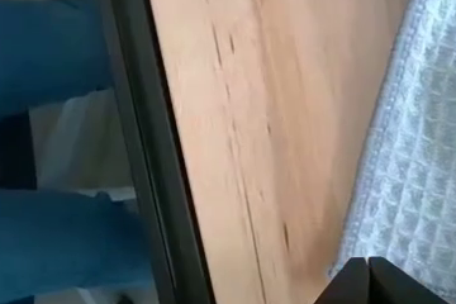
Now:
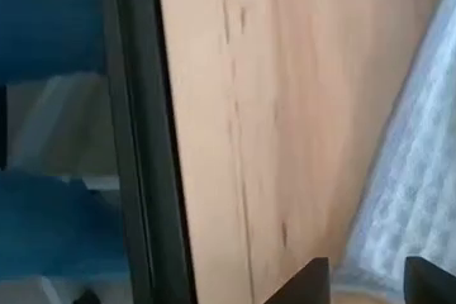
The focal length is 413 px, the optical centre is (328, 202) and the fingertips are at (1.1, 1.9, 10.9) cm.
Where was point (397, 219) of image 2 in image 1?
[385, 215]
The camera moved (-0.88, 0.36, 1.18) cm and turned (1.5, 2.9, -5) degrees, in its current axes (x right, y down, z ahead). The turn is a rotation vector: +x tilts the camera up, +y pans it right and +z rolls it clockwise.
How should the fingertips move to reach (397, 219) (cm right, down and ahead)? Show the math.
Same point in image 1: (385, 215)
Lens distortion: small
With the camera's turn undone = (385, 215) rotated by (-1.5, -2.9, 5) degrees = (362, 230)
Shift in x = 362 − 397 = -35 px
Pixels from centre = 362 − 328 = 34 px
Depth = (focal length × move right − pixels from centre × move ahead) ÷ shift = (413 × (-0.88) − 34 × 1.18) ÷ (-35) = (-363.44 − 40.12) ÷ (-35) = -403.56 ÷ (-35) = 11.5 cm
Right of the camera = (x − centre x) × depth ÷ focal length = (397 − 328) × 11.5 ÷ 413 = 1.9 cm
Down from the camera = (y − centre y) × depth ÷ focal length = (219 − 202) × 11.5 ÷ 413 = 0.5 cm
From the fingertips = (right, down, depth) − fingertips = (1.9, 0.5, 11.5) − (1.1, 1.9, 10.9) = (0.8, -1.4, 0.6) cm
Would the fingertips close on that exact spot? maybe
